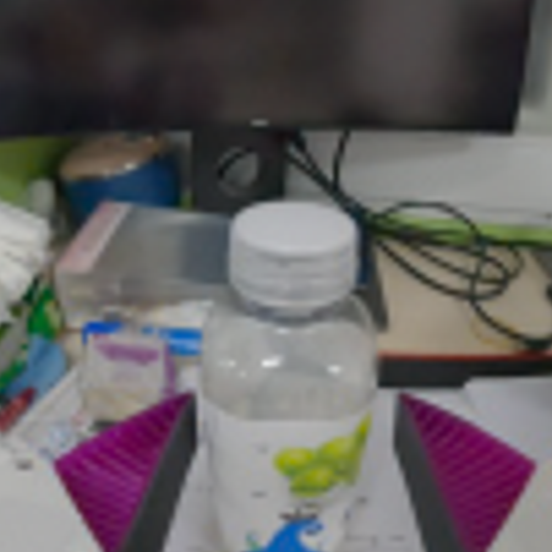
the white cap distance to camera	0.138m.
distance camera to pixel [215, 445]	0.168m.
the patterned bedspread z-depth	No patterned bedspread in this image.
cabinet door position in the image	No cabinet door visible.
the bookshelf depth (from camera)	Not visible.
